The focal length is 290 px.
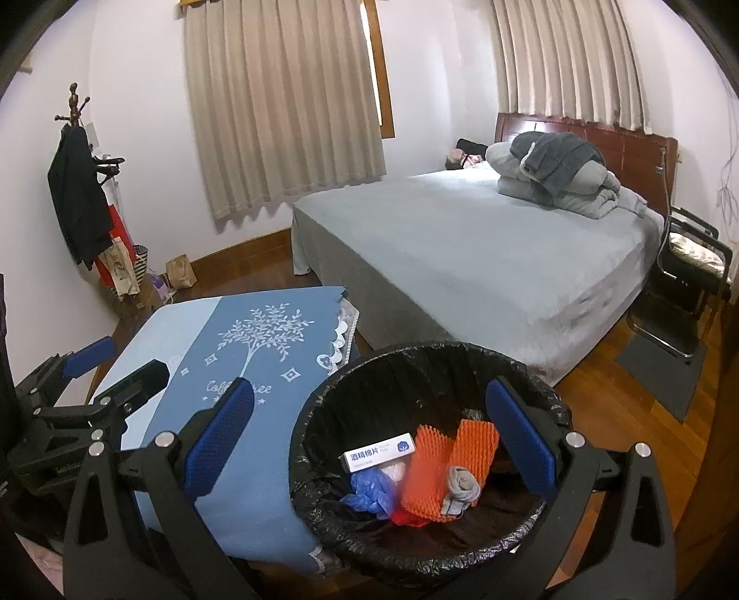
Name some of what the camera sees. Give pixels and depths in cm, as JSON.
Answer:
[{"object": "black liner", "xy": [323, 521], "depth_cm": 21.3}, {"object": "crumpled blue bag", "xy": [369, 491], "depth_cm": 32.2}, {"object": "red scrap", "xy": [409, 518], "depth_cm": 31.1}, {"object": "blue tree-print cloth", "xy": [259, 350], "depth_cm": 48.6}, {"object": "grey sock", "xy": [459, 486], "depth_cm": 29.2}]

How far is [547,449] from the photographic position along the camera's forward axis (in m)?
0.07

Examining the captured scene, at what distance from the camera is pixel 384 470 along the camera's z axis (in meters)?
0.38

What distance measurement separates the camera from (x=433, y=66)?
2078 mm

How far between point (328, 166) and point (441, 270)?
1.82 meters

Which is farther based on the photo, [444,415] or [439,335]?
[439,335]

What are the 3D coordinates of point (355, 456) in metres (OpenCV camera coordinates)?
(-0.021, 0.210, 0.348)

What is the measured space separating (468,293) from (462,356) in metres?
0.26

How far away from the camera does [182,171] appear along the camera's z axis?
1665mm

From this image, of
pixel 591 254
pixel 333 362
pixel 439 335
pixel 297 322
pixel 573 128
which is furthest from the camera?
pixel 573 128

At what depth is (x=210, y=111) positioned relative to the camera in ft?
4.95

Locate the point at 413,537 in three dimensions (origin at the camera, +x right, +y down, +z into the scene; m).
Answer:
(0.057, 0.318, 0.282)

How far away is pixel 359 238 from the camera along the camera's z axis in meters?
1.04

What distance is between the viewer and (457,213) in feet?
3.80

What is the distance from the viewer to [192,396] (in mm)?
399

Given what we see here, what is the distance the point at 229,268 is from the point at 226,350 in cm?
194.2

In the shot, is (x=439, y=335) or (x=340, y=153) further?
(x=340, y=153)

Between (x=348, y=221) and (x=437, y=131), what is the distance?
2070 millimetres
